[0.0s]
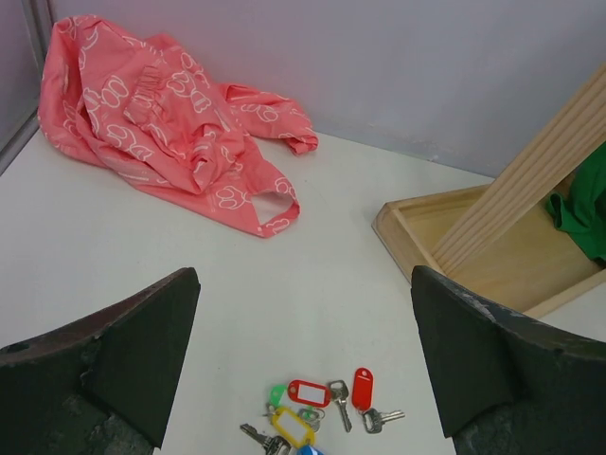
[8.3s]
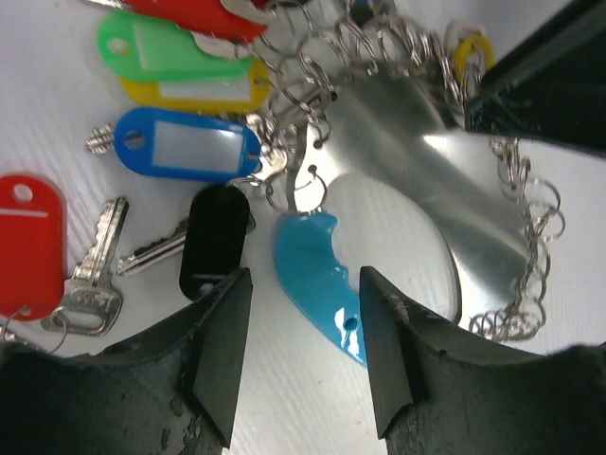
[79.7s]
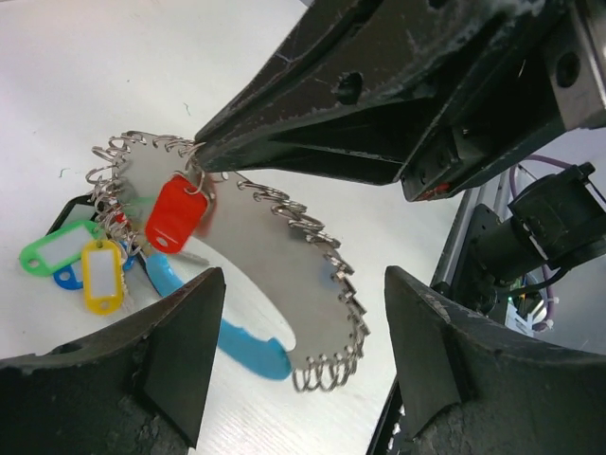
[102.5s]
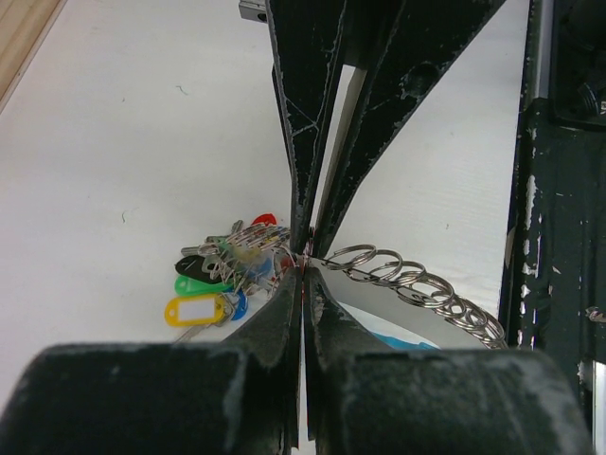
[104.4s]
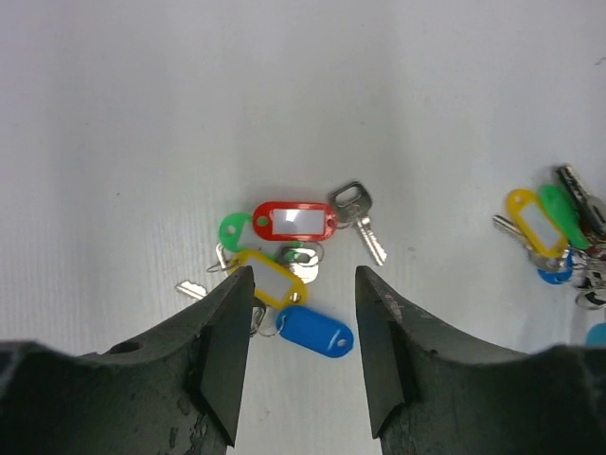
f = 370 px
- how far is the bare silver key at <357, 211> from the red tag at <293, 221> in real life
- 39 mm
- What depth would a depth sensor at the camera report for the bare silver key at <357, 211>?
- 219 mm
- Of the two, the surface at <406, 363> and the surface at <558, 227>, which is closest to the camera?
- The surface at <406, 363>
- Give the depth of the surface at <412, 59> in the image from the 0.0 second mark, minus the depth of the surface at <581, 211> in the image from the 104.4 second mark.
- 400 mm
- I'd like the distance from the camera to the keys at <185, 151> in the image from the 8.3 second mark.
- 125 mm
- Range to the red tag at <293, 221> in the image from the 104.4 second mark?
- 208 mm
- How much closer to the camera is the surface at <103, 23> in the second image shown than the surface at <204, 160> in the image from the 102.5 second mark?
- 214 mm
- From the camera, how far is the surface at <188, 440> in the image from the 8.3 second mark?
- 73 mm
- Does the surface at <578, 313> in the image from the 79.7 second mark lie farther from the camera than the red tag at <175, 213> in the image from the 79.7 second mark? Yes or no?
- Yes
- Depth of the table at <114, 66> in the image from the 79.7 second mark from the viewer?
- 353 mm
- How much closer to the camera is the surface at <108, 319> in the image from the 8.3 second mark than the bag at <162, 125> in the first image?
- 364 mm
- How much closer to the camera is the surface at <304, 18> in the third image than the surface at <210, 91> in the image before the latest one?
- 247 mm
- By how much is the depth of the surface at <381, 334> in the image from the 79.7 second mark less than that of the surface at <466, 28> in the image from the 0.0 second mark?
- 263 mm
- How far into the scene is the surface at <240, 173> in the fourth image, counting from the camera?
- 318 mm
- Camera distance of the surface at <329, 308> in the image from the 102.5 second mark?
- 98 mm
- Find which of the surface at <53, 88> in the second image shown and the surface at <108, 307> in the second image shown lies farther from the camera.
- The surface at <108, 307> in the second image shown
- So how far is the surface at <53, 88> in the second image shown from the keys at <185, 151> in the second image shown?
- 42 mm
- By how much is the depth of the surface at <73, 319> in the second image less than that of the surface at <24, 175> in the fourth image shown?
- 207 mm
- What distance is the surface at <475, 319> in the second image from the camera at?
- 208 mm
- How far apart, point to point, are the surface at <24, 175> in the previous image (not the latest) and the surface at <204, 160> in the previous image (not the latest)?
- 172 mm
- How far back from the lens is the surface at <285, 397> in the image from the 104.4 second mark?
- 217 mm
